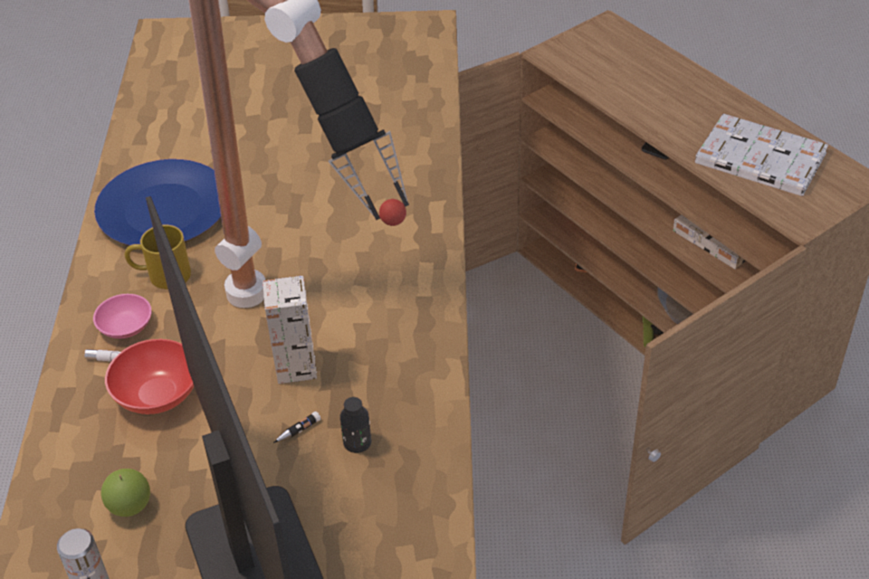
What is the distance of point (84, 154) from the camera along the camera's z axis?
3.963 metres

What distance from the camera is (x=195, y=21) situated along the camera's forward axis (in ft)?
6.338

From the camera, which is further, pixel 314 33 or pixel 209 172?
pixel 209 172

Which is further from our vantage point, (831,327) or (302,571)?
(831,327)

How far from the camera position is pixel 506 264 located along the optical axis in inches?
140.38

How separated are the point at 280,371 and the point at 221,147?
1.297 feet

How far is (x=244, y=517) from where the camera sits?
185.4 cm

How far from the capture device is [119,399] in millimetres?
2182

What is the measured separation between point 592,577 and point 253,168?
1162 mm

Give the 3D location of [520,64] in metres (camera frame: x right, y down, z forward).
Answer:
(0.209, -0.550, 3.151)

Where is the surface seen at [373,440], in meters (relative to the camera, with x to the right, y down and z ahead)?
(-0.101, 0.250, 2.139)

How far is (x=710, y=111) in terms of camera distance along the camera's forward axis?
2.949m

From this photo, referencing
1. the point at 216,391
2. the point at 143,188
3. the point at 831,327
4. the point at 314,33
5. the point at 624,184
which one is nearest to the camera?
the point at 216,391

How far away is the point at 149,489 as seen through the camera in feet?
6.681

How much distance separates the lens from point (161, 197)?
8.476 ft

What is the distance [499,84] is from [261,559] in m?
1.672

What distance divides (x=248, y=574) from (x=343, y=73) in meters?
0.767
